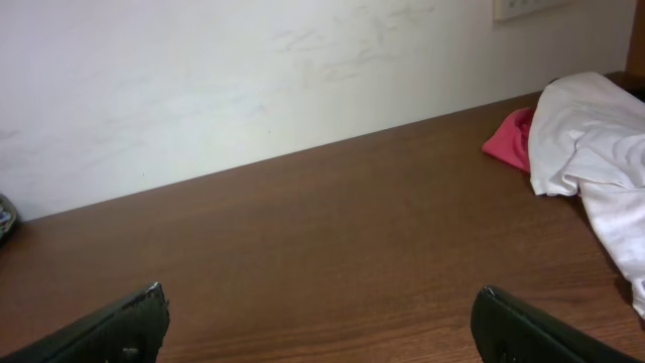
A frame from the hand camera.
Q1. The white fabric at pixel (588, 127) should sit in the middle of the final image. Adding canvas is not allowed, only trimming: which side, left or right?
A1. left

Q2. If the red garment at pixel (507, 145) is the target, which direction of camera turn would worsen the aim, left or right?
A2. left

